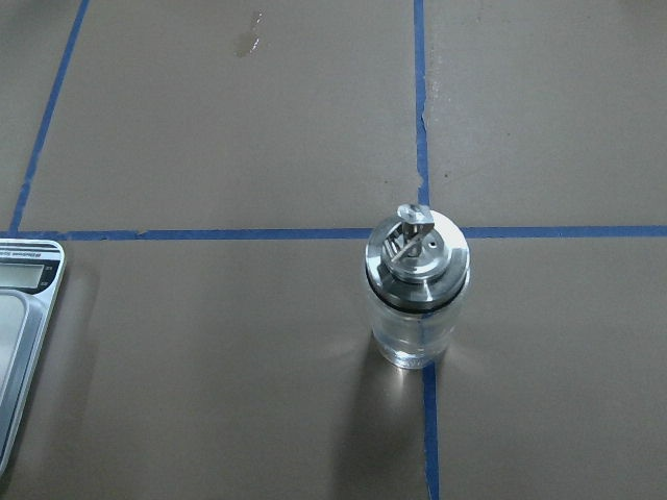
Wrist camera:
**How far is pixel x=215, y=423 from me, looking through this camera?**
14.9 inches

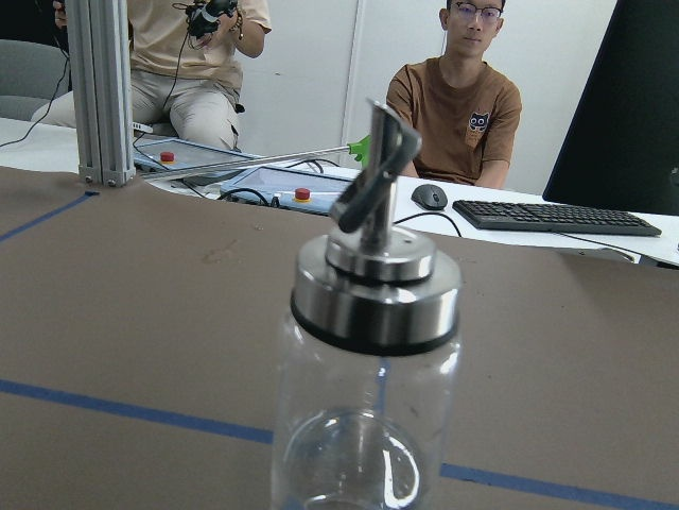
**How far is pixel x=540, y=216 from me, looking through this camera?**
42.1 inches

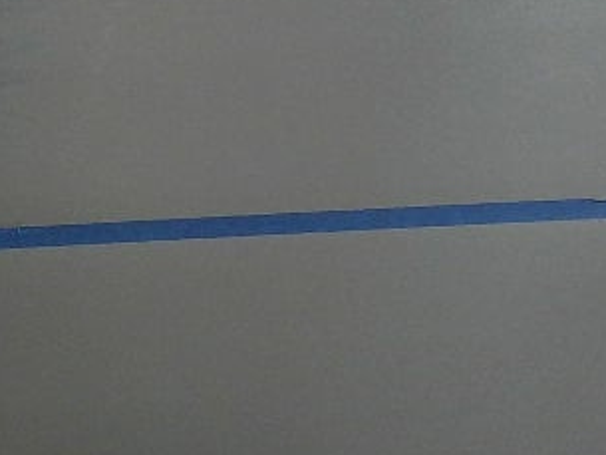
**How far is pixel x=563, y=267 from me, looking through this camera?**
17.8 inches

